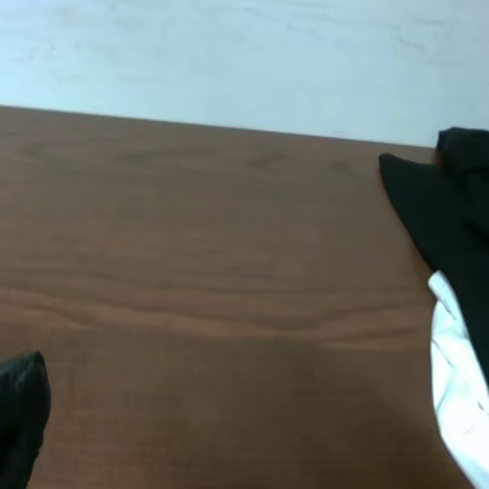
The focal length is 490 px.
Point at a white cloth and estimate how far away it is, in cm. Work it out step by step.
Position in the image: (462, 376)
Opposite edges: (432, 393), (484, 377)
Size in pixels = √((484 - 432)² + (393 - 377)²) = 54 px
Real size ≈ 3.5 cm
Depth = focal length · real size / size in pixels = 490 · 3.5 / 54 = 31.8 cm
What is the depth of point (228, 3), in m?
0.525
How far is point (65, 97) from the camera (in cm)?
58.0
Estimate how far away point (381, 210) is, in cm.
48.1
